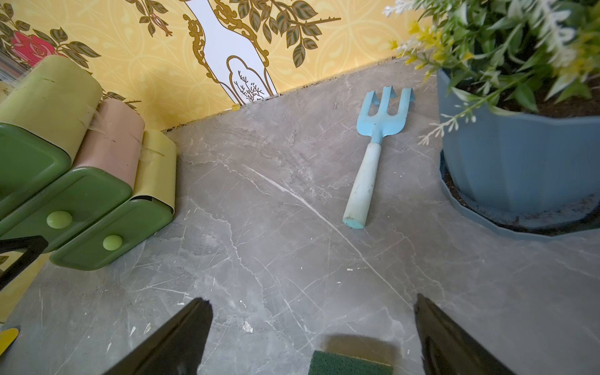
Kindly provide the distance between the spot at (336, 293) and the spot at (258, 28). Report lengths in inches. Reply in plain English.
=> The direct distance between the spot at (336, 293) and the spot at (258, 28) works out to 17.7 in.
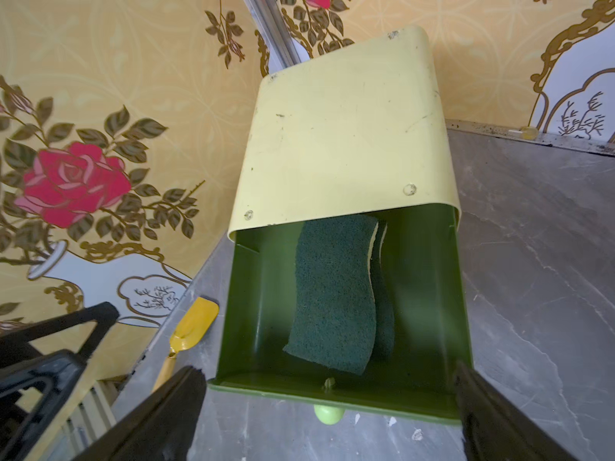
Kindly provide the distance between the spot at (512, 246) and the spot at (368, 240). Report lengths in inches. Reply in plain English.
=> The direct distance between the spot at (512, 246) and the spot at (368, 240) works out to 10.2 in.
